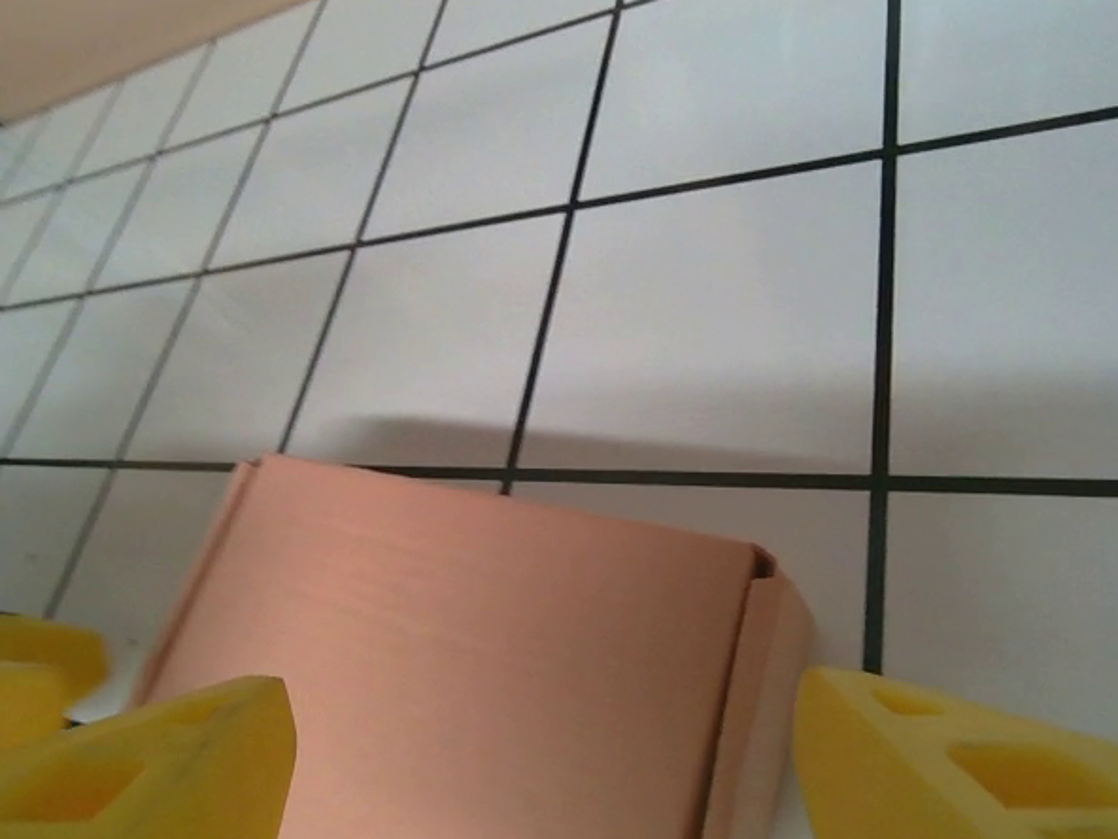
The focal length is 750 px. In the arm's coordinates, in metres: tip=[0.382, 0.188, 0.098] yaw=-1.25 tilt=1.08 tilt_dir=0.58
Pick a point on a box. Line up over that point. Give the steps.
Box: at (539, 692)
Going straight down, the gripper lands at: (661, 762)
Error right in the image ≈ -0.023 m
Error up in the image ≈ 0.014 m
Image right, in the arm's axes = (cos(yaw), sin(yaw)) = (cos(-1.25), sin(-1.25)) = (0.315, -0.949)
Image up, in the arm's axes = (-sin(yaw), cos(yaw)) = (0.949, 0.315)
Move = error right × image right + error up × image up = -0.023 × (0.315, -0.949) + 0.014 × (0.949, 0.315) = (0.006, 0.026) m
Target = tip + move = (0.382, 0.188) + (0.006, 0.026) = (0.388, 0.214) m
Length of the move = √(0.006² + 0.026²) = 0.027 m
Already lined up (within 0.02 m)? 0.027 ≥ 0.02, so no
